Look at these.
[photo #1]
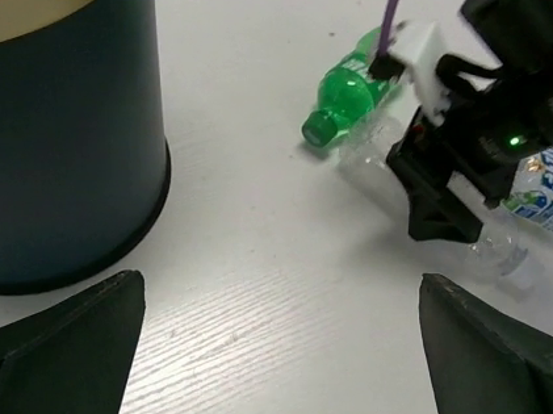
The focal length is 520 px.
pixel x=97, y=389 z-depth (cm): 12
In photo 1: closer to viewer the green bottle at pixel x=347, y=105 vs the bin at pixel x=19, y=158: bin
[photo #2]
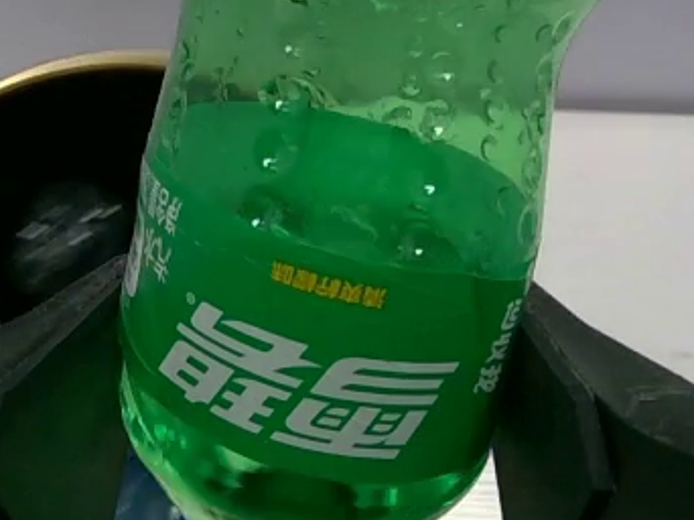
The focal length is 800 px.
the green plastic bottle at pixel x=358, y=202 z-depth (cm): 10
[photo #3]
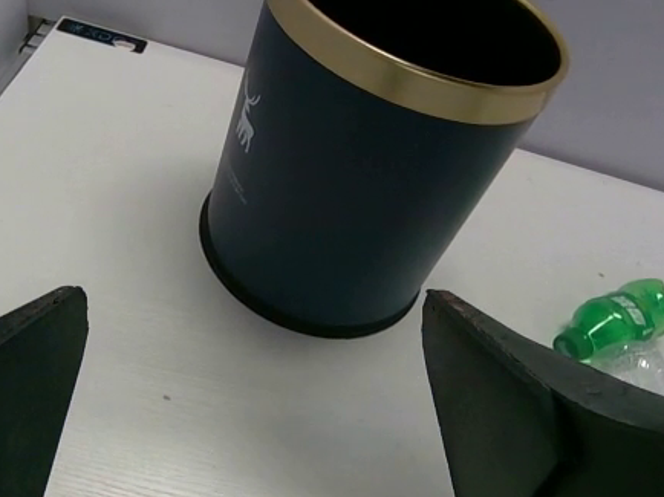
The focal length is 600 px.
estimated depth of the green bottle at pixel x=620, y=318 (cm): 60
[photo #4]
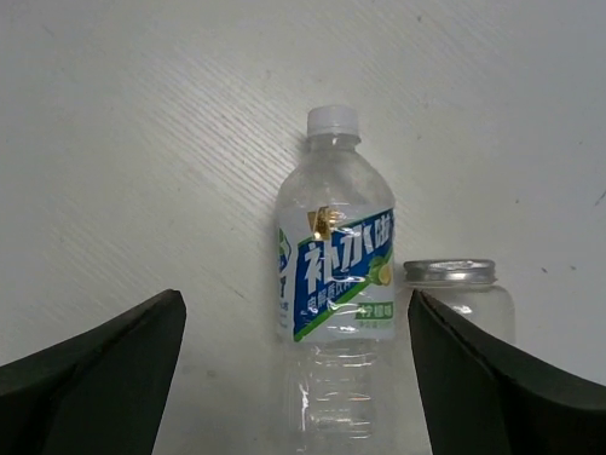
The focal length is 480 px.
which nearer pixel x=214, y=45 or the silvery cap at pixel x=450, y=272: silvery cap at pixel x=450, y=272
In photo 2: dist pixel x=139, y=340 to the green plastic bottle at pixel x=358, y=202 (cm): 4
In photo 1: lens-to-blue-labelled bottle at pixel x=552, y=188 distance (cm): 46
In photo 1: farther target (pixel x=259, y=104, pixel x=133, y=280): pixel x=259, y=104
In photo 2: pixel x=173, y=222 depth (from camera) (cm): 11
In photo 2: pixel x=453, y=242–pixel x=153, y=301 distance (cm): 4
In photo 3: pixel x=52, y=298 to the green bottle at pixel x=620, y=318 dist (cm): 58
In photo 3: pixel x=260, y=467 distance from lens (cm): 44
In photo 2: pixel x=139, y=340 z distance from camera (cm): 11
